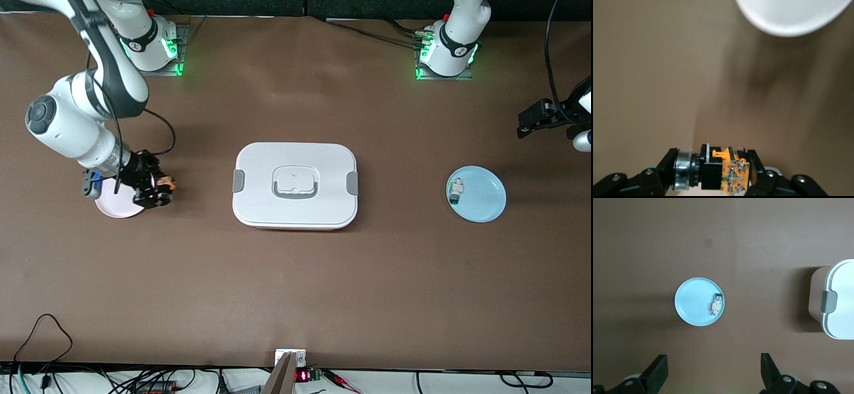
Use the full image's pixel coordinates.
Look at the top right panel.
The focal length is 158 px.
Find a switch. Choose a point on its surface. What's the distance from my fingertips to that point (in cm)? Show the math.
Where the fingertips would meet: pixel (714, 156), depth ≈ 16.4 cm
Switch: pixel (723, 174), depth ≈ 13.3 cm
Forward = object depth - fingertip depth = 13.3 - 16.4 = -3.1 cm
Right of the fingertips ≈ 1.0 cm
Down from the fingertips ≈ 0.4 cm
Straight-line distance = √(forward² + right² + down²) = √((-3.1)² + 1.0² + 0.4²) = 3.3 cm
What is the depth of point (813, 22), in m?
0.245
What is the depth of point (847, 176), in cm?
36.8
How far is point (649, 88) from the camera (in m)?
0.343
